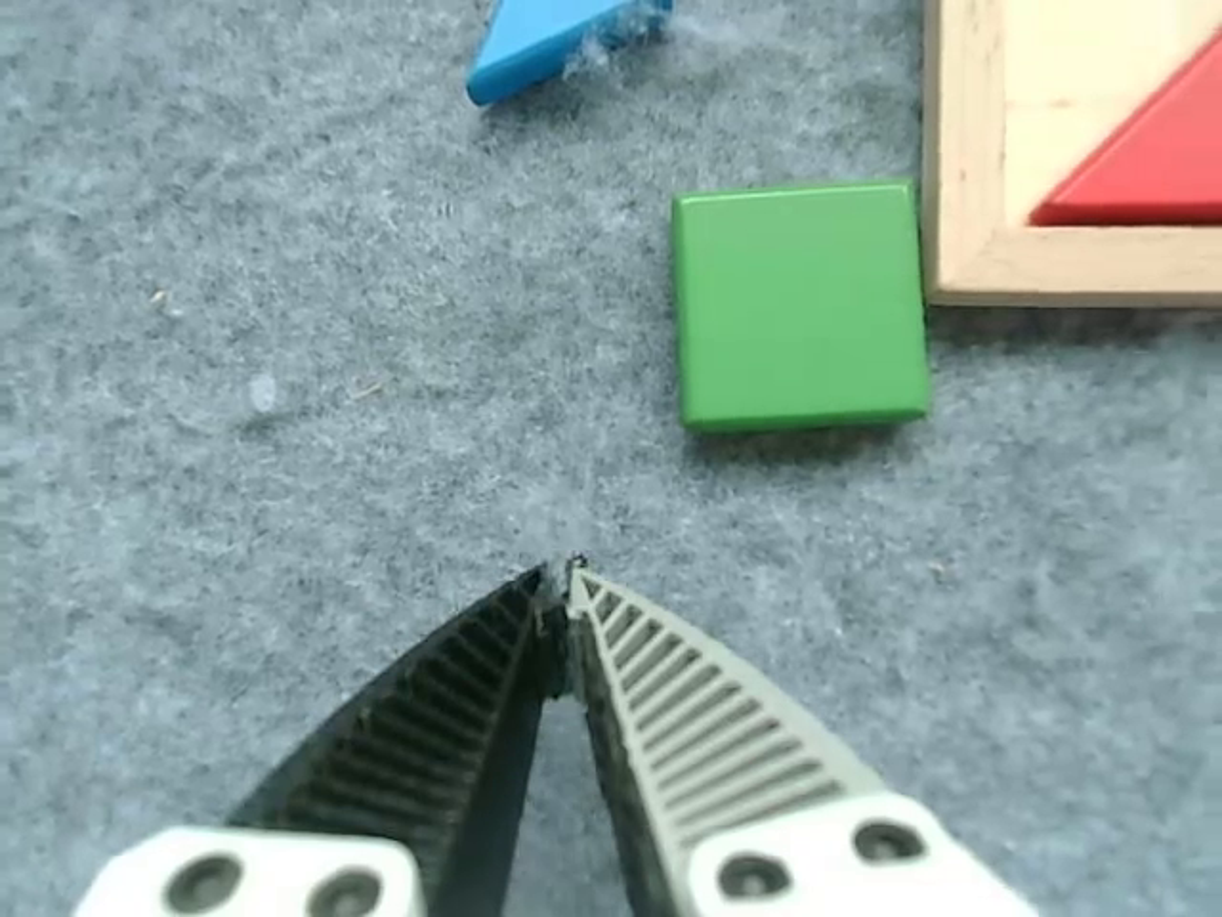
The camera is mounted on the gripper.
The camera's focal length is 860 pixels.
**Question:** Report the depth value at the green square @ x=802, y=300.
**Answer:** about 125 mm

**Question:** I'd like the distance from the camera to the light blue triangle @ x=550, y=37.
**Answer:** about 131 mm

**Question:** Any idea how wide the green square @ x=802, y=300 is?
**Answer:** about 36 mm

**Question:** what's the real distance the light blue triangle @ x=550, y=37 to the green square @ x=802, y=300
**Answer:** about 55 mm

